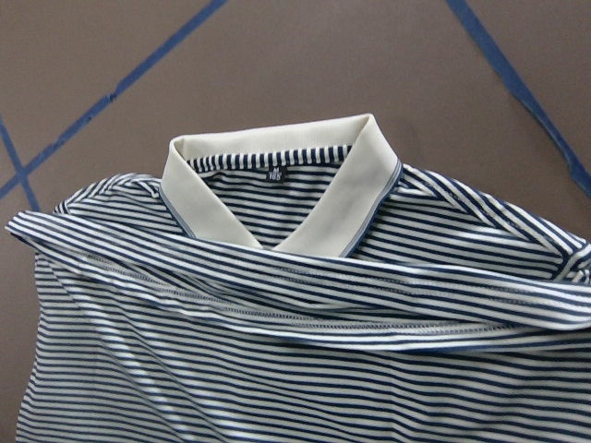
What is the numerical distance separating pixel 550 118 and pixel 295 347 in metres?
0.227

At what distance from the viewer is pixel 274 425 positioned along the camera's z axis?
1.029 feet

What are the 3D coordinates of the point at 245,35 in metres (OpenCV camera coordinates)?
(-0.041, -0.146, 0.338)

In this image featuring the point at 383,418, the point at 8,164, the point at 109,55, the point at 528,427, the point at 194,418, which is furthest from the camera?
the point at 8,164

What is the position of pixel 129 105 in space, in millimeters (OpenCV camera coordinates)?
(-145, -100, 372)

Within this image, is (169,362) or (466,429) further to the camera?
(169,362)

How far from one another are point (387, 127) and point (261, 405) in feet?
0.727

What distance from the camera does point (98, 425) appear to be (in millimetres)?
359

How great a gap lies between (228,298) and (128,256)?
9.6cm

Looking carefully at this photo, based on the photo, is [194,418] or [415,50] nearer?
[415,50]

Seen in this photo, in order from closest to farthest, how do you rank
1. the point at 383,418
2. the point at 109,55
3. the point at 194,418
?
the point at 383,418, the point at 194,418, the point at 109,55

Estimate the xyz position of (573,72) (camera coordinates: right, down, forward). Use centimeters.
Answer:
(17.2, -9.2, 26.3)

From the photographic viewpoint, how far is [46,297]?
14.99 inches

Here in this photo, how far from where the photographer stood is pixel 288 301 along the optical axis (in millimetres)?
302

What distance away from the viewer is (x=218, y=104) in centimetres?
34.4

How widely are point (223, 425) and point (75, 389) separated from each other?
14.1 cm

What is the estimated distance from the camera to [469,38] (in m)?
0.283

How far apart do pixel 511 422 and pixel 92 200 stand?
1.173 feet

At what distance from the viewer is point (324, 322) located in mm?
302

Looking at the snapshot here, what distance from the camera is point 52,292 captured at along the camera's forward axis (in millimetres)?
380

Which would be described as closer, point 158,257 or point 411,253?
point 411,253

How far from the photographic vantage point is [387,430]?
28.7 centimetres

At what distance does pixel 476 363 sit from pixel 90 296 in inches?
11.89
